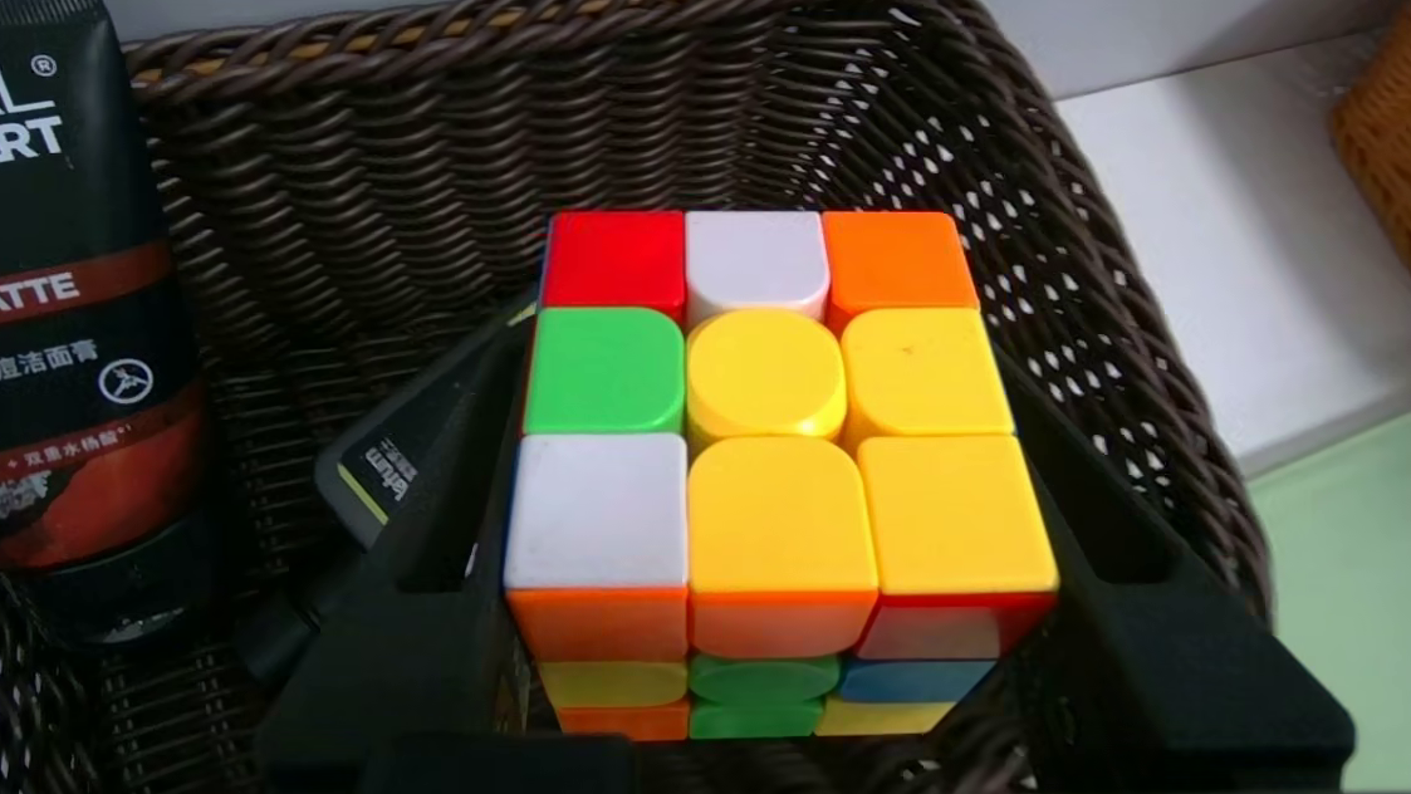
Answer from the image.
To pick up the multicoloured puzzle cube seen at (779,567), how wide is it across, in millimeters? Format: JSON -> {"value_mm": 57}
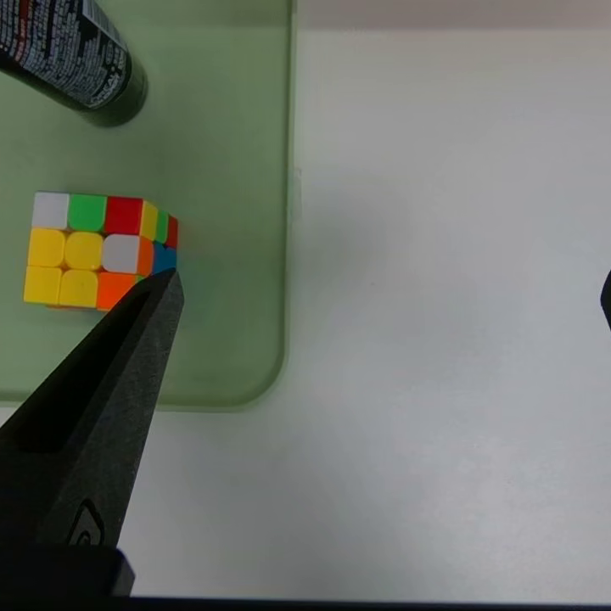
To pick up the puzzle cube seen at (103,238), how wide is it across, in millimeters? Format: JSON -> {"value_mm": 72}
